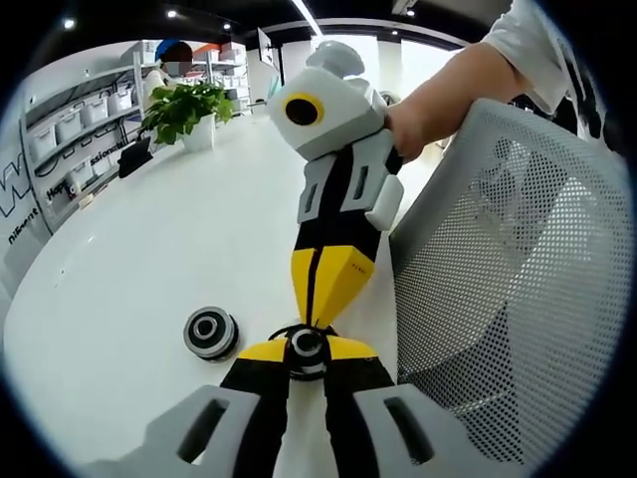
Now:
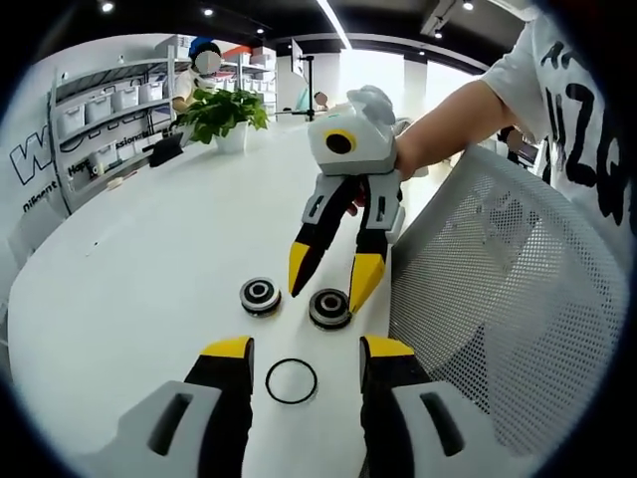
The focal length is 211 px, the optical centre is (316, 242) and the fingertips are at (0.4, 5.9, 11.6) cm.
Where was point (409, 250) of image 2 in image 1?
[413, 239]
